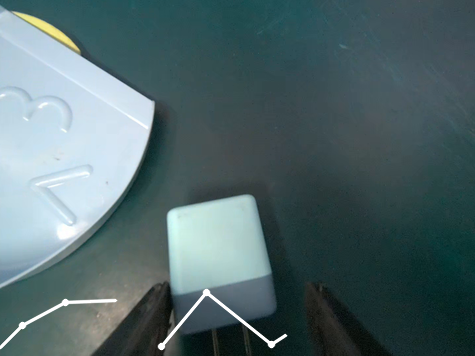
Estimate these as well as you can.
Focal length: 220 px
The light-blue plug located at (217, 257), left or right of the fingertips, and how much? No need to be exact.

0.01 metres left

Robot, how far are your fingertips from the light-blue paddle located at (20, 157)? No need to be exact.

Roughly 0.14 metres

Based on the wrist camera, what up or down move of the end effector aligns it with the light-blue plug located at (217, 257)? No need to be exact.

0.02 metres up

